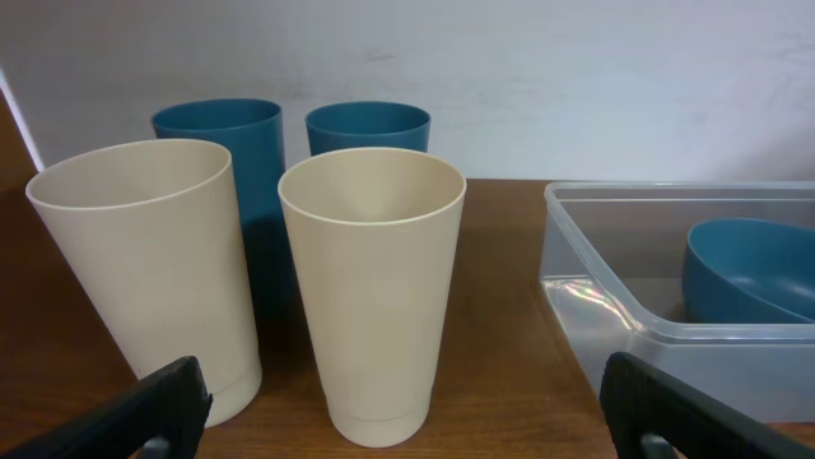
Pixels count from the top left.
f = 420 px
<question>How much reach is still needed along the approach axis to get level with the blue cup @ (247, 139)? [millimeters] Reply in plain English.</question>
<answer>Moving straight along its axis, the tool tip reaches the level of the blue cup @ (247, 139) after 207 millimeters.</answer>
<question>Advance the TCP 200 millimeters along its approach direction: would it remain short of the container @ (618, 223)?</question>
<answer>Yes</answer>
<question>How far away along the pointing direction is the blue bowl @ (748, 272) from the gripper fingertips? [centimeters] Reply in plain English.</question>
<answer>The fingertips would draw even with the blue bowl @ (748, 272) after a forward move of 26.1 centimeters.</answer>
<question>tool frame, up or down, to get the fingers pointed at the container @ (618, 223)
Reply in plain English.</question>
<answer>In gripper coordinates, the vertical direction toward the container @ (618, 223) is down.</answer>
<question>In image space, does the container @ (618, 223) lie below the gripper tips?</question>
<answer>No.</answer>
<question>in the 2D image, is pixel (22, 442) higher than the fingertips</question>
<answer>No.</answer>
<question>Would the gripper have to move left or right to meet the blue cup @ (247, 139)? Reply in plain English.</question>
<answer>To grasp the blue cup @ (247, 139), the jaws have to slide left.</answer>
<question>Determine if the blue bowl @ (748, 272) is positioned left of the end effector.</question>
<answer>No</answer>
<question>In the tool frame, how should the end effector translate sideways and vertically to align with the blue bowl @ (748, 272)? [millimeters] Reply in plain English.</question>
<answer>To line the gripper up with the blue bowl @ (748, 272) in its own frame, it should move 321 millimeters right and 134 millimeters down.</answer>
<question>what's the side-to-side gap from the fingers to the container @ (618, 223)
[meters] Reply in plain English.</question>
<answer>The left/right displacement of the container @ (618, 223) relative to the tool tip is 0.196 meters right.</answer>
